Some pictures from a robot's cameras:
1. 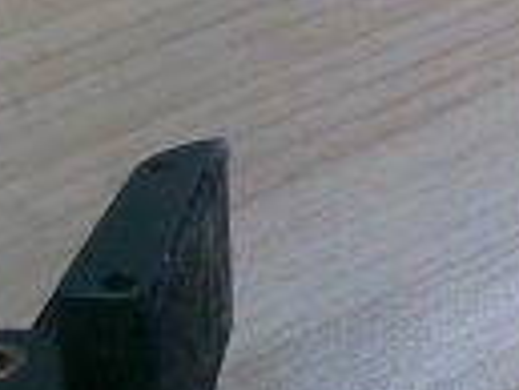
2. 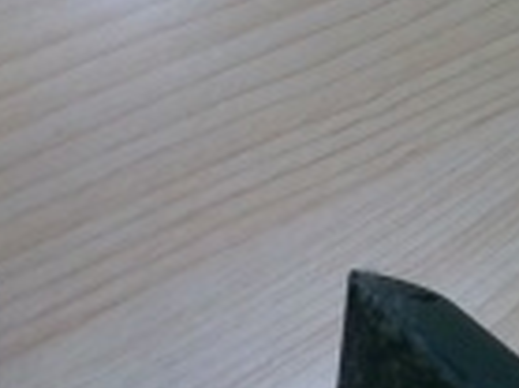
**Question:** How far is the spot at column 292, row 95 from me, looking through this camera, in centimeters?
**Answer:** 21.3 centimeters

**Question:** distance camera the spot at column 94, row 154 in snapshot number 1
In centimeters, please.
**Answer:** 15.5 centimeters

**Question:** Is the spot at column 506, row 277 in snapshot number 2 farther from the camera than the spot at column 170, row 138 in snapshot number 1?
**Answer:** yes

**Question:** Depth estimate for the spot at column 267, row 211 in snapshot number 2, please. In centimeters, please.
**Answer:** 18.8 centimeters

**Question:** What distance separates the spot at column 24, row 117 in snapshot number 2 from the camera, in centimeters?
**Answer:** 19.2 centimeters

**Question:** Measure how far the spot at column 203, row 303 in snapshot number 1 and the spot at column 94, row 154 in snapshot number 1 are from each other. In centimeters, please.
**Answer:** 7.0 centimeters

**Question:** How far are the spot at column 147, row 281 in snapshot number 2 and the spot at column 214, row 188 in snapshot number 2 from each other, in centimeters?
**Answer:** 3.0 centimeters

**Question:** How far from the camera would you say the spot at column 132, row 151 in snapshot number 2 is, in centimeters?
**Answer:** 19.2 centimeters

